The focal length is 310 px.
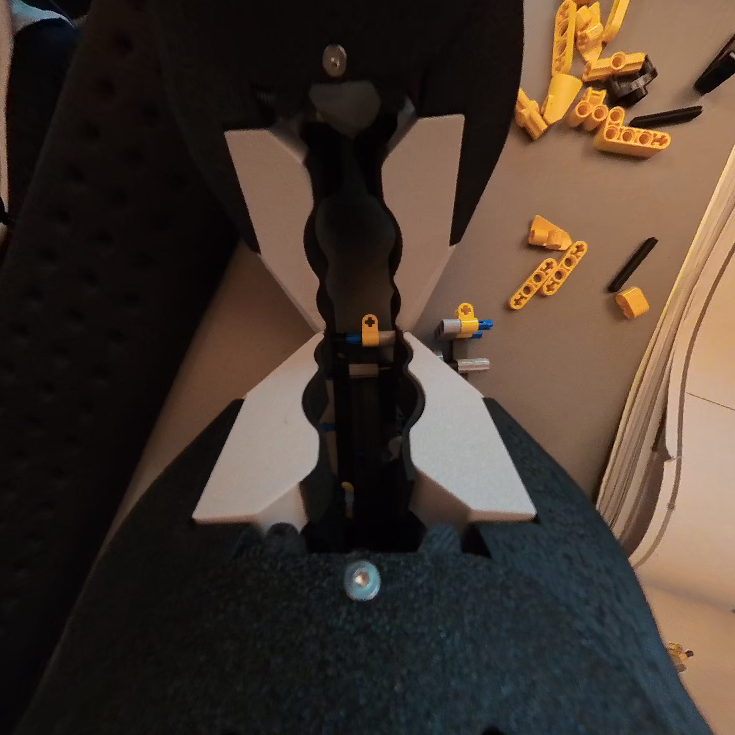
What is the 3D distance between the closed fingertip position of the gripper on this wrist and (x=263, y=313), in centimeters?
6.5

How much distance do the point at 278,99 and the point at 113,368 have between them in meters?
0.156

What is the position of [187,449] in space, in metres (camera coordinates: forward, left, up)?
(0.077, 0.045, -0.021)

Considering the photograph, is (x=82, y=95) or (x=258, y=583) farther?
(x=82, y=95)

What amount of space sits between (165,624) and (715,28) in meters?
0.300

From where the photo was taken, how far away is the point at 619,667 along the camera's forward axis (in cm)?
4.1

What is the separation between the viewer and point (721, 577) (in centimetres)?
14.0

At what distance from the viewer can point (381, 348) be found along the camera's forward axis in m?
0.162

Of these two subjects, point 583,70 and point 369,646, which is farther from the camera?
point 583,70

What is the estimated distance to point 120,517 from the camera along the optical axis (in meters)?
0.195

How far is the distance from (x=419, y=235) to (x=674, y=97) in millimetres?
163

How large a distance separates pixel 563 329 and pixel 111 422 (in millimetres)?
254

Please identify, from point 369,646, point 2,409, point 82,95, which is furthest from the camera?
point 2,409

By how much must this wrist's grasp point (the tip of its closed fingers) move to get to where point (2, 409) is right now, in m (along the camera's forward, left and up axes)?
(0.015, 0.198, -0.038)

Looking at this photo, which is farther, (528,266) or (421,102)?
(528,266)

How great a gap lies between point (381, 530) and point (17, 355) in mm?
211

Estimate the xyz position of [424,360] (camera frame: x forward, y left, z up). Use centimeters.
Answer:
(11.2, -2.1, 0.3)

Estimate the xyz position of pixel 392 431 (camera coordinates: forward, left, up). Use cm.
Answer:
(15.5, -1.3, -3.2)

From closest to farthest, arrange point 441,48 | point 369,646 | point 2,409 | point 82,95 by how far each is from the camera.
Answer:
1. point 369,646
2. point 441,48
3. point 82,95
4. point 2,409

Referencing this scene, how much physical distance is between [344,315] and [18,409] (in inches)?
7.25

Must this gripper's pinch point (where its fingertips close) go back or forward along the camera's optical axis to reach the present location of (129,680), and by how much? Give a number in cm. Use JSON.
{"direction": "back", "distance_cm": 11.2}

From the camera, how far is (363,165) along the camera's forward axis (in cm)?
16.0

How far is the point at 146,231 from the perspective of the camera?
155mm

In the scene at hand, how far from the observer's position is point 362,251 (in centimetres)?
17.0

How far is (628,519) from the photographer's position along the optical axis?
154mm

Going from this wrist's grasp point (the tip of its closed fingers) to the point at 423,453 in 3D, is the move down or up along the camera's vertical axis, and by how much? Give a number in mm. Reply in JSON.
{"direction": "down", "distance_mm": 36}

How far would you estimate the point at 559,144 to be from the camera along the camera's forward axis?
159mm
